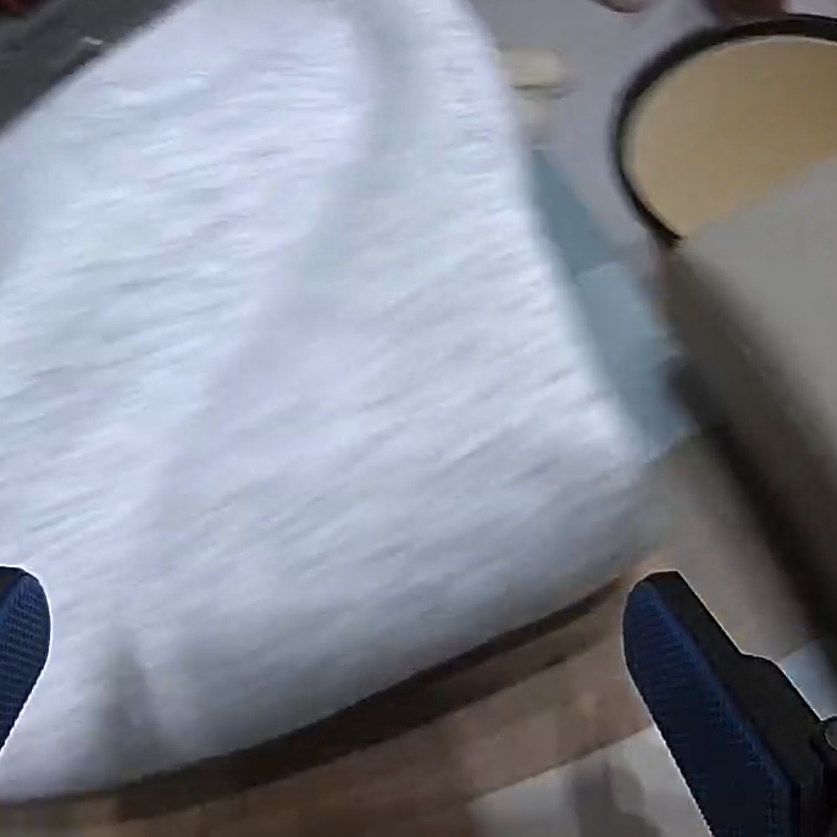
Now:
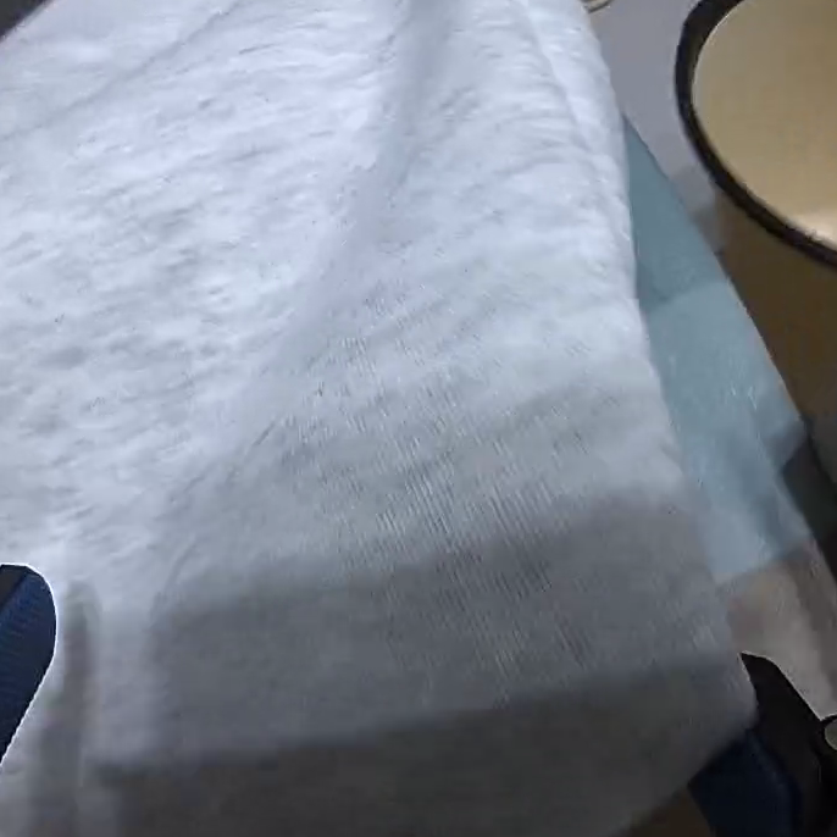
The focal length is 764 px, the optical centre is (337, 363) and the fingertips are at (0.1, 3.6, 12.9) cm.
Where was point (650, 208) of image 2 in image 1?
[581, 251]
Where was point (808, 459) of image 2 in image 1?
[689, 378]
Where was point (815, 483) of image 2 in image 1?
[694, 396]
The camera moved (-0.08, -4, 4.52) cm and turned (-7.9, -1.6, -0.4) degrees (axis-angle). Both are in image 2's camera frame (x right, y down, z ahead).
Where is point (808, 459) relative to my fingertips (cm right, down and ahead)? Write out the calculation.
In image 1: (689, 378)
Lens distortion: large, but it has little effect on this depth
Corrected for the turn = (689, 378) rotated by (7.9, 1.6, 0.4) degrees = (718, 274)
Disparity in y = 274 - 459 = -185 px
Pixels from centre = 274 - 363 = -89 px
Depth = (focal length * move down - pixels from centre * move ahead) / disparity = (764 * (-4) - (-89) * 4.52) / (-185) = (-3056 - (-402.28)) / (-185) = -2653.72 / (-185) = 14.3 cm
Right of the camera: about 10.3 cm
Down from the camera: about 2.1 cm
Offset = (right, down, depth) - fingertips = (10.3, 2.1, 14.3) - (0.1, 3.6, 12.9) = (10.2, -1.5, 1.4) cm
Between the fingers? no
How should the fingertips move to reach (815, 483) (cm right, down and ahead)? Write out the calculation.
In image 1: (694, 396)
Lens distortion: too large to triangulate
Estimated depth: about 13.5 cm
Right of the camera: about 10.0 cm
Down from the camera: about 2.5 cm
Offset = (right, down, depth) - fingertips = (10.0, 2.5, 13.5) - (0.1, 3.6, 12.9) = (9.9, -1.1, 0.6) cm
Between the fingers? no
